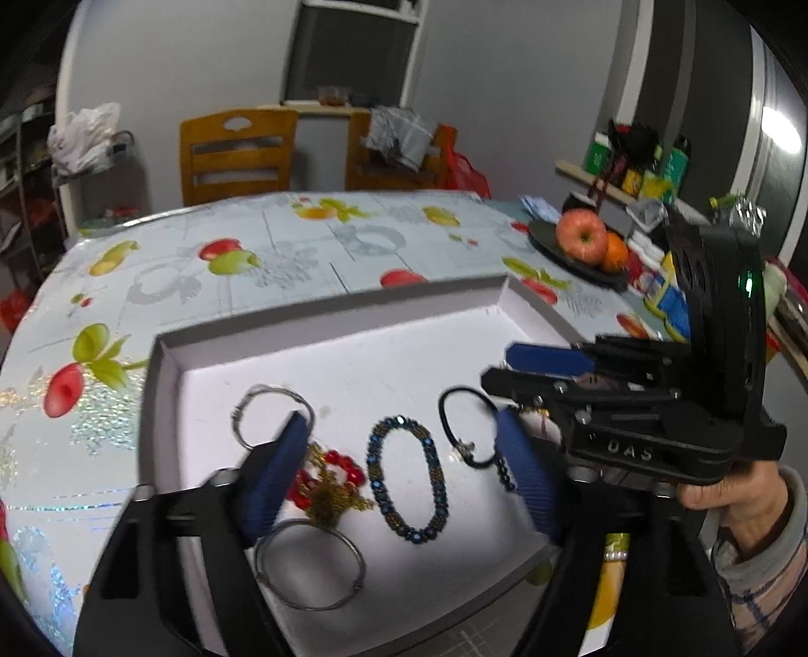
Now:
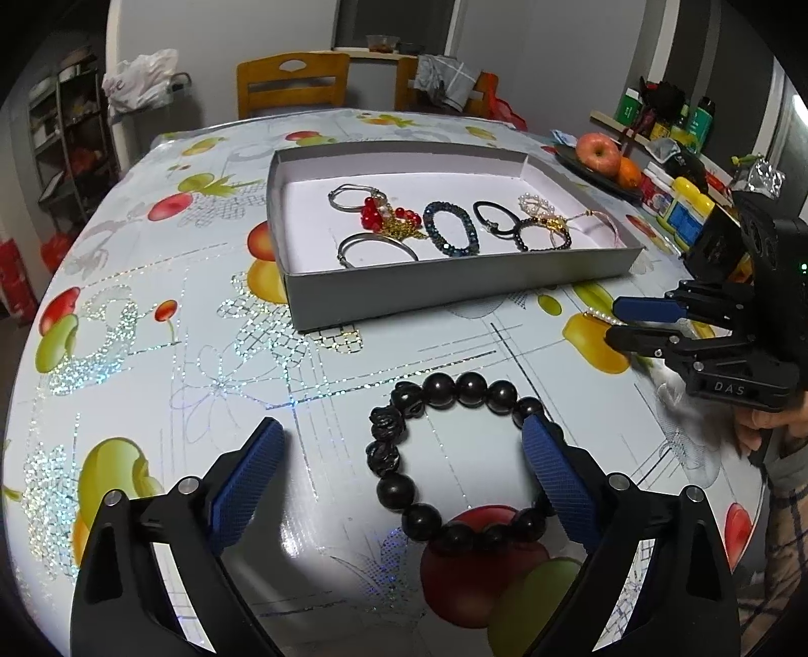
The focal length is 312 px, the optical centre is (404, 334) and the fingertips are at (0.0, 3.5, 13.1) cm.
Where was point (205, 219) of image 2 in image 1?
[95, 438]
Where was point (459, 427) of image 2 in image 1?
out of view
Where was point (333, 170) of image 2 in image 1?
[242, 351]
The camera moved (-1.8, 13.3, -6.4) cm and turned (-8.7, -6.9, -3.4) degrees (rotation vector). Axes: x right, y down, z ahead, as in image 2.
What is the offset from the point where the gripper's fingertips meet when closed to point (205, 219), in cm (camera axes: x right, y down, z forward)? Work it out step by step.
Same point in image 1: (95, 438)
Lens distortion: too large to triangulate
Estimated depth ≈ 21.2 cm
Right of the camera ≈ -16.9 cm
Down from the camera ≈ -9.8 cm
From the fingertips = (right, down, depth) - fingertips = (-16.9, -9.8, 21.2) - (0.0, 3.5, 13.1) = (-16.9, -13.3, 8.1) cm
Between the fingers? no
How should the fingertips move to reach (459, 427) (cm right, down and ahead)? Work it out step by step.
Same point in image 1: out of view, so can't triangulate
Estimated depth ≈ 13.3 cm
Right of the camera = (x - centre x) · depth / focal length = (459 - 404) · 13.3 / 312 = 2.3 cm
Down from the camera = (y - centre y) · depth / focal length = (427 - 334) · 13.3 / 312 = 4.0 cm
From the fingertips = (right, down, depth) - fingertips = (2.3, 4.0, 13.3) - (0.0, 3.5, 13.1) = (2.3, 0.5, 0.2) cm
Between the fingers? maybe
